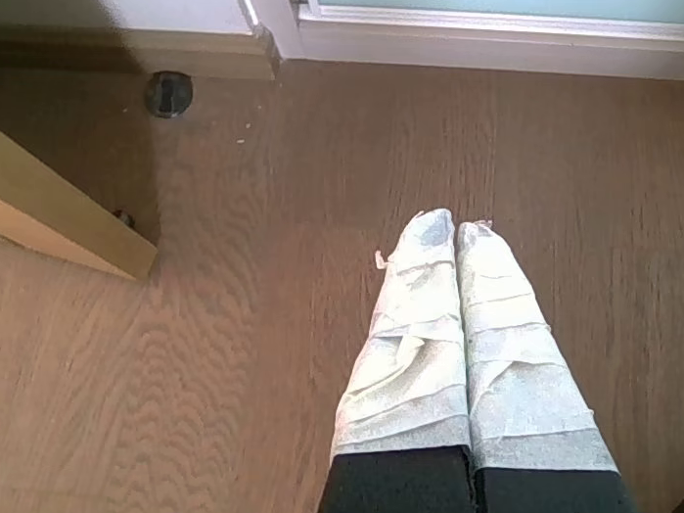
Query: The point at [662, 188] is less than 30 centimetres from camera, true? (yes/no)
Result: No
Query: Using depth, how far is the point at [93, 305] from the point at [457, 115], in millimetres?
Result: 496 millimetres
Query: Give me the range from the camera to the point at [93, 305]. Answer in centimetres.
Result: The depth is 77 centimetres.
